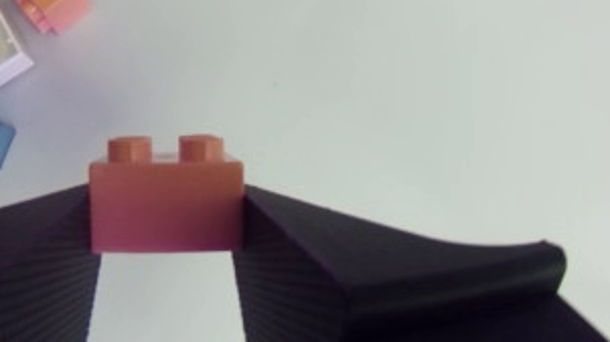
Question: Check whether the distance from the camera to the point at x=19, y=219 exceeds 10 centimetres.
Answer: No

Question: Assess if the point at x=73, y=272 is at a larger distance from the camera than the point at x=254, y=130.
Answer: No

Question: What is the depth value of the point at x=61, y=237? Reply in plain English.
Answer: About 6.7 centimetres from the camera.

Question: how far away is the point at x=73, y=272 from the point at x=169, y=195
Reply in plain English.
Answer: Close to 2.5 centimetres.

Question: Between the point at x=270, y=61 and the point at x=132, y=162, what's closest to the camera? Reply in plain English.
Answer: Should be the point at x=132, y=162.

